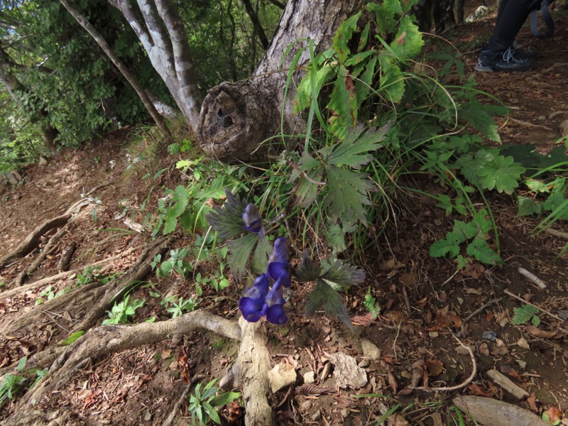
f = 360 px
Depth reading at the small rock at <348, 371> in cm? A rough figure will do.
62
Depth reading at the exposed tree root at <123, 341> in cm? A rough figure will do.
76
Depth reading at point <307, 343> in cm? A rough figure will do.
68
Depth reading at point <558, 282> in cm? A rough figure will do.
66
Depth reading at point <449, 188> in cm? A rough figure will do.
80
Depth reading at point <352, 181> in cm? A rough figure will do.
55
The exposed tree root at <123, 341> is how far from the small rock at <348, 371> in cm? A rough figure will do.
46
